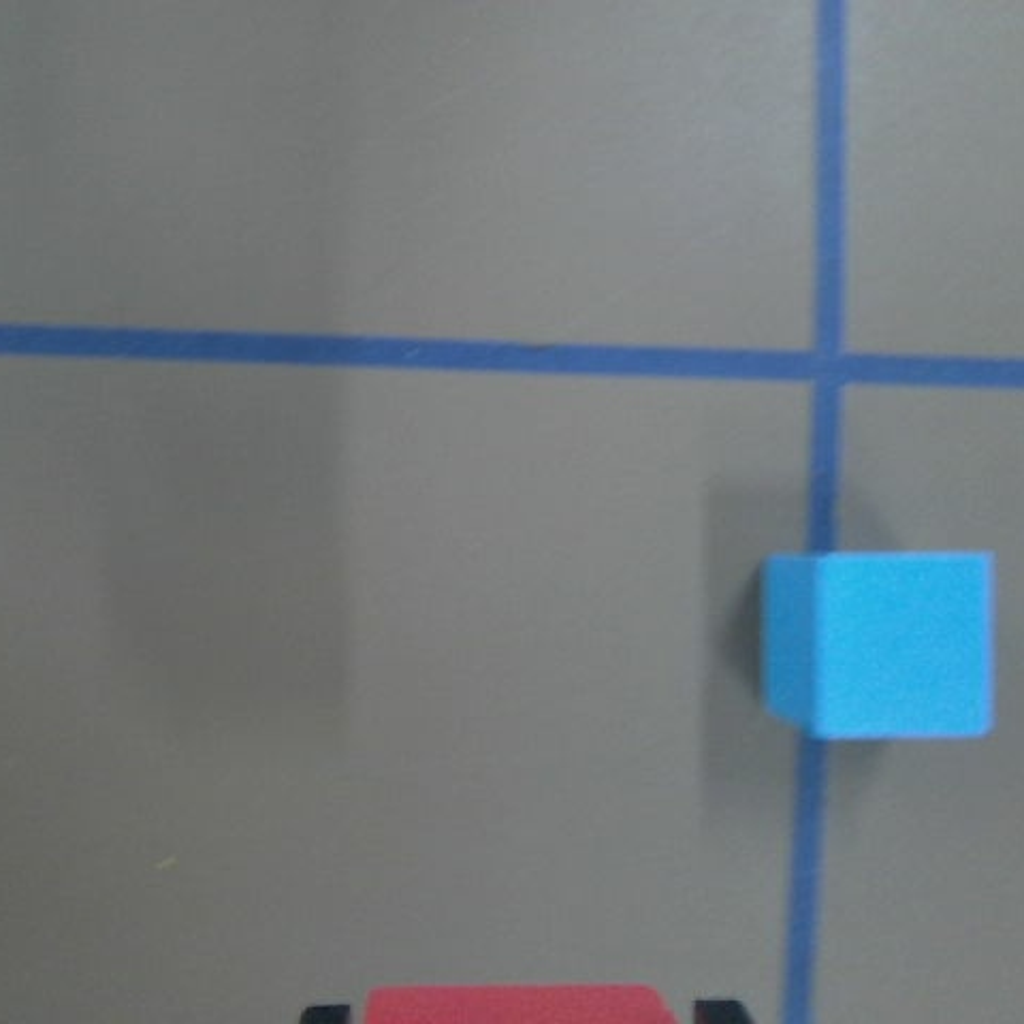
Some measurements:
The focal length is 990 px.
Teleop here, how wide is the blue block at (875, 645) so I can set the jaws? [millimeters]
About 64 mm
